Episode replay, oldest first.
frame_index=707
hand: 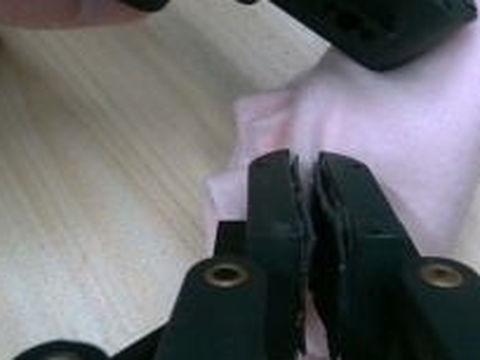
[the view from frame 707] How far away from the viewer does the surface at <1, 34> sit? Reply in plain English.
The surface at <1, 34> sits 170 millimeters from the camera.
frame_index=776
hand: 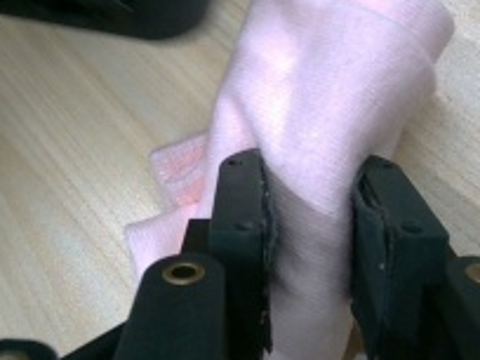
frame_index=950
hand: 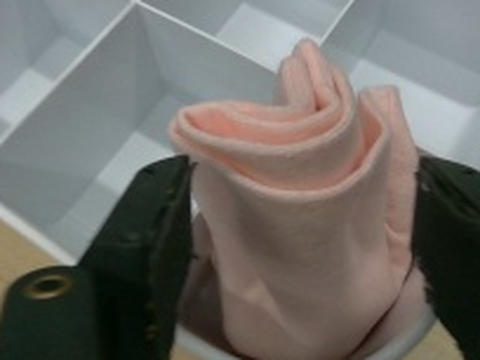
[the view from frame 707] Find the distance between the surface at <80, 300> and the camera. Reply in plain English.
The camera sees the surface at <80, 300> at a depth of 134 millimeters.
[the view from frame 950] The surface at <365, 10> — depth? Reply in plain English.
The depth of the surface at <365, 10> is 187 millimeters.
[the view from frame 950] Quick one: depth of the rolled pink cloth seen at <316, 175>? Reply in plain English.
The range from the camera to the rolled pink cloth seen at <316, 175> is 92 millimeters.
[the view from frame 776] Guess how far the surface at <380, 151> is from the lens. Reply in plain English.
The estimated depth of the surface at <380, 151> from the camera is 90 millimeters.
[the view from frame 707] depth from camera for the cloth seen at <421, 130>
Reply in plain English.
The distance between the lens and the cloth seen at <421, 130> is 91 millimeters.
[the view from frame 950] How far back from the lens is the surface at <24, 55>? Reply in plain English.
The distance from the camera to the surface at <24, 55> is 220 millimeters.
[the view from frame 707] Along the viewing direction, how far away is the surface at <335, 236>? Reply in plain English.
The surface at <335, 236> appears at a camera distance of 75 millimeters.
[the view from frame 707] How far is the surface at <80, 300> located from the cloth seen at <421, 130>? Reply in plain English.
The cloth seen at <421, 130> lies at a distance from the surface at <80, 300> of about 94 millimeters.
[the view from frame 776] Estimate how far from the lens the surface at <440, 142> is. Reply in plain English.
The camera depth at the surface at <440, 142> is 114 millimeters.
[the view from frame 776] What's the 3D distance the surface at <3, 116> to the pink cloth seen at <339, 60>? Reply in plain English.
The estimated distance from the pink cloth seen at <339, 60> to the surface at <3, 116> is 120 millimeters.
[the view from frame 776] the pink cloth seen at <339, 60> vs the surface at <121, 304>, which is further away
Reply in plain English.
For the pink cloth seen at <339, 60> versus the surface at <121, 304>, the deeper object is the surface at <121, 304>.
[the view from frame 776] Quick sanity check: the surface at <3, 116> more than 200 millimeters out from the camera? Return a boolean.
False
